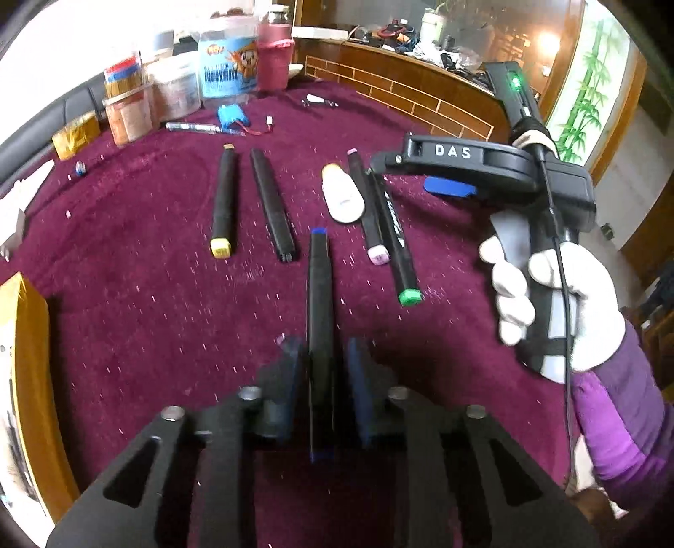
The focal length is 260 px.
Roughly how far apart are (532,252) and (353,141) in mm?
251

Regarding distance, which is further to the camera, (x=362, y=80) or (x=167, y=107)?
(x=362, y=80)

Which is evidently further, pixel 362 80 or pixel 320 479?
pixel 362 80

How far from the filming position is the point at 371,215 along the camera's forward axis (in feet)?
0.644

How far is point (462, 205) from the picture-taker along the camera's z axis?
0.250 meters

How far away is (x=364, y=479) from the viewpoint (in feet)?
0.343

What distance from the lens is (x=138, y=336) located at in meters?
0.131

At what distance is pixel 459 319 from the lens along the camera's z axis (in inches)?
6.57

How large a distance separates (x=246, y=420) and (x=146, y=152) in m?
0.343

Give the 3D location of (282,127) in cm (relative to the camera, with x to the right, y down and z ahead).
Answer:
(-5.6, -19.7, 29.8)

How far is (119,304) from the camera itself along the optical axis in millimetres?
141

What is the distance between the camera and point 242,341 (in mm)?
142

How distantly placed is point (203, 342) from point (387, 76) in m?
1.034

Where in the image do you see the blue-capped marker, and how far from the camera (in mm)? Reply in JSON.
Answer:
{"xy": [319, 304], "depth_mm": 152}

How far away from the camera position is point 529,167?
0.320 feet

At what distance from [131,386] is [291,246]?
0.141m

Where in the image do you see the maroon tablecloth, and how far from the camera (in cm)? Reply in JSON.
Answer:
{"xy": [127, 321], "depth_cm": 13.5}

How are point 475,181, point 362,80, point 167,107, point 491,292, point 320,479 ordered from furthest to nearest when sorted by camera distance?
point 362,80
point 167,107
point 491,292
point 475,181
point 320,479

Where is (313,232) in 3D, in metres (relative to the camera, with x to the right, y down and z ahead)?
(-0.008, -0.033, 0.187)
